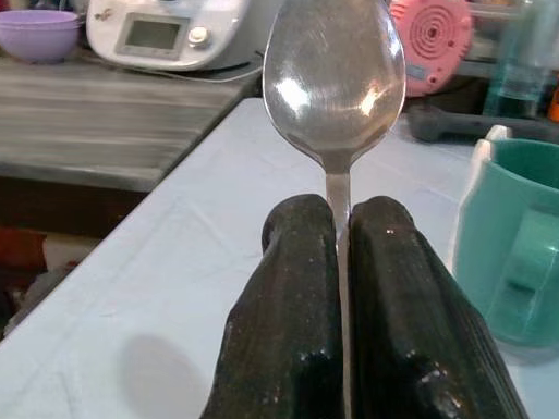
What distance is the spoon @ (x=336, y=65) from the camera at? [inches] A rough figure will do. Digits only.
Answer:
5
How far off is pixel (x=47, y=379) from whoever took this picture? [inches] A rough figure will do. Digits only.
Answer:
8
